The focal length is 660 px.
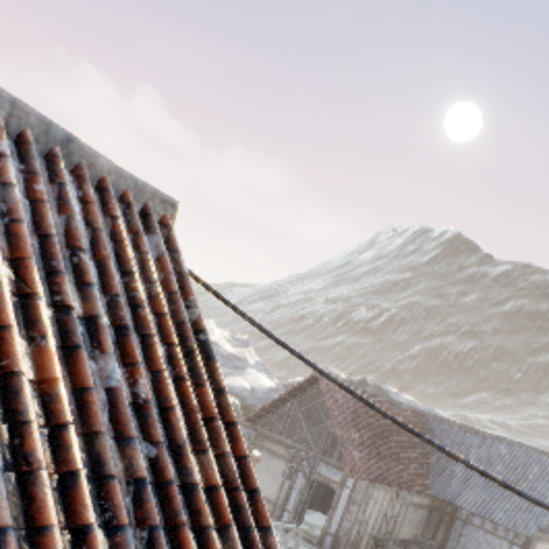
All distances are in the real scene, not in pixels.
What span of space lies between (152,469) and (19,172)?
5.45ft

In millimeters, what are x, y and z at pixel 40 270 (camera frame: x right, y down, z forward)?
(-1101, 10, 3193)

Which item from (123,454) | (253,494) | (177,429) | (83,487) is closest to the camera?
(83,487)

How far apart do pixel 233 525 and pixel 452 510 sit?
79.7 ft

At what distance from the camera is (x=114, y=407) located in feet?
9.82

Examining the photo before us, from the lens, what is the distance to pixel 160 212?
15.0 feet

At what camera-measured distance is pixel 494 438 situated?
86.9 feet

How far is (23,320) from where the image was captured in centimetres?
289

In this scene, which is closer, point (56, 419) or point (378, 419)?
point (56, 419)

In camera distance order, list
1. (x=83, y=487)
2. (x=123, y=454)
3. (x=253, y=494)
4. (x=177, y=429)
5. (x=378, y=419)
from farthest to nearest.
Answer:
(x=378, y=419) > (x=253, y=494) > (x=177, y=429) > (x=123, y=454) > (x=83, y=487)

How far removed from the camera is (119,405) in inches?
118

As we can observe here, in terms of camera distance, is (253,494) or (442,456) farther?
(442,456)

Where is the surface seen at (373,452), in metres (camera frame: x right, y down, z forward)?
(3.63, 6.58, 23.28)

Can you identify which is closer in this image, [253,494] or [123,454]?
[123,454]

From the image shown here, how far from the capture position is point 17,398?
2.53 m

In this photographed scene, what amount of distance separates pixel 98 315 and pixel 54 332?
0.99 ft

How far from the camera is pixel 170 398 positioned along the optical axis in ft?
11.0

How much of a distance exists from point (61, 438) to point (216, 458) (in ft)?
3.59

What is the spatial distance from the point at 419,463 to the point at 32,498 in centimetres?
2536

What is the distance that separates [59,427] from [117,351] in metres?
0.74

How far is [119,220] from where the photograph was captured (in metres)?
3.99

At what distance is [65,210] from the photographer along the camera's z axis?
3623 mm

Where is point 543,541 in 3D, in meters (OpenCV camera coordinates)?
(10.16, 10.10, 23.38)
